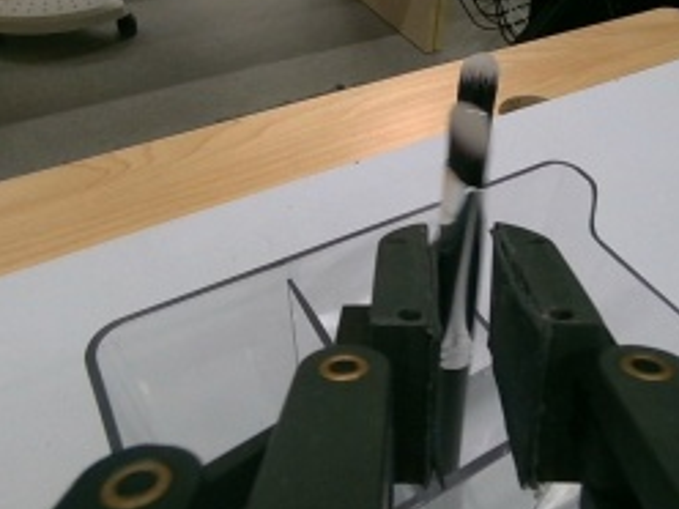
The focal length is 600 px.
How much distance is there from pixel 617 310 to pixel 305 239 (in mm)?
157

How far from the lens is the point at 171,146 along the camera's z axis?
36.7 cm

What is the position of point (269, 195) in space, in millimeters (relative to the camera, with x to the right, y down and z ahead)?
(-34, -30, 303)

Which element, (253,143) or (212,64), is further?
(212,64)

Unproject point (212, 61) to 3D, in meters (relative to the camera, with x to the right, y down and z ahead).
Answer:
(-0.337, -0.520, 1.625)

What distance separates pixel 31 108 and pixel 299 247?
4.697 ft

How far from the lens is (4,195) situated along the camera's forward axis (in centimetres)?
33.6

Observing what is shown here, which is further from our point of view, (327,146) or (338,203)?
(327,146)

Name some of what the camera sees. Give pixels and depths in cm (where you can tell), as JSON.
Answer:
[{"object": "dark-handled makeup brush", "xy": [458, 206]}, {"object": "holder", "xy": [625, 272], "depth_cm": 15.1}]

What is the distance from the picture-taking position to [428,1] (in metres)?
1.58

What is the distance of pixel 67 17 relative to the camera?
156.3cm

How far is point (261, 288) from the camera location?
135 mm

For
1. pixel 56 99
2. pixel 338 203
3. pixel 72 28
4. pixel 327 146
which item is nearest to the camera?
pixel 338 203

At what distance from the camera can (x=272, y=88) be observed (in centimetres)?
152.9

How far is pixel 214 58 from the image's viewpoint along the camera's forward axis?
5.357 ft

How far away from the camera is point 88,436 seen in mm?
218

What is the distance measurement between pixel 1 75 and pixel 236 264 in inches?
62.92

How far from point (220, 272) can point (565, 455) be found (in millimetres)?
208
